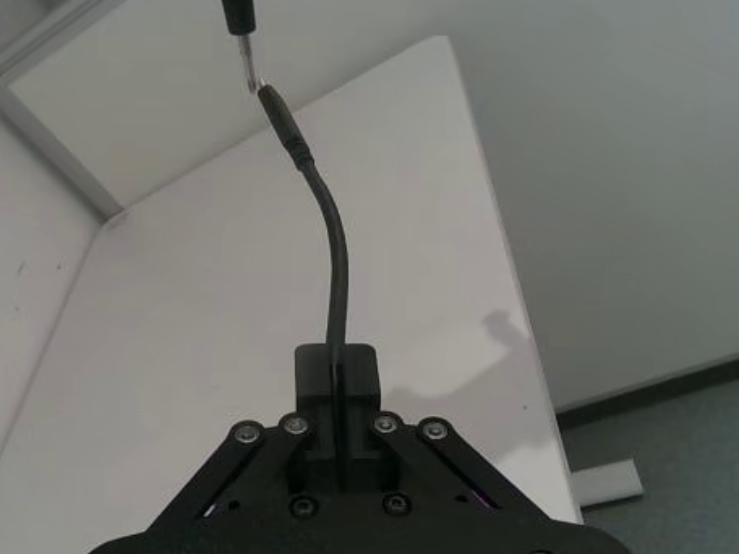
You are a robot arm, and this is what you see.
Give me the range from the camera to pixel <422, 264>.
49.9 centimeters

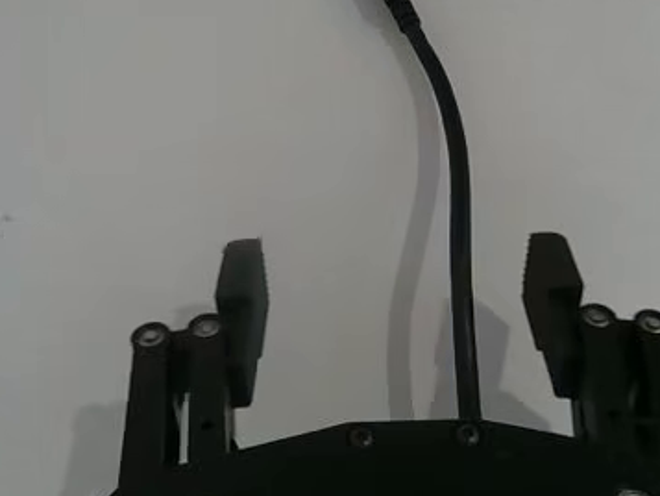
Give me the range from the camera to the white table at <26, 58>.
23.9 centimeters

